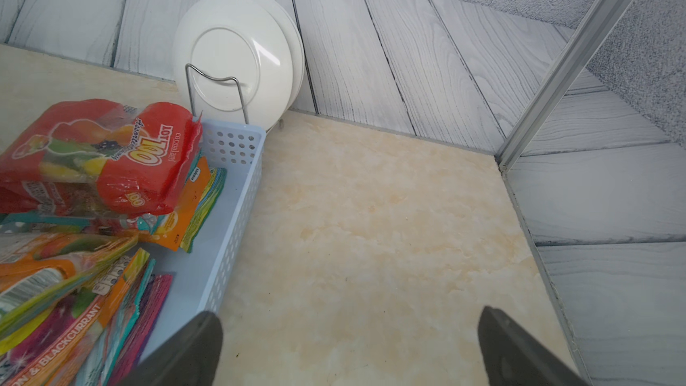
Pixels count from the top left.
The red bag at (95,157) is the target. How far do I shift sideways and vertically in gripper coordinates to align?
24.7cm to the left / 2.6cm down
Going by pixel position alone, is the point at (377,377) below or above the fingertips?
Below
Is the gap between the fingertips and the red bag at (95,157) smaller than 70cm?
Yes
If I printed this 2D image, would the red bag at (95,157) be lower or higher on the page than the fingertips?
Higher
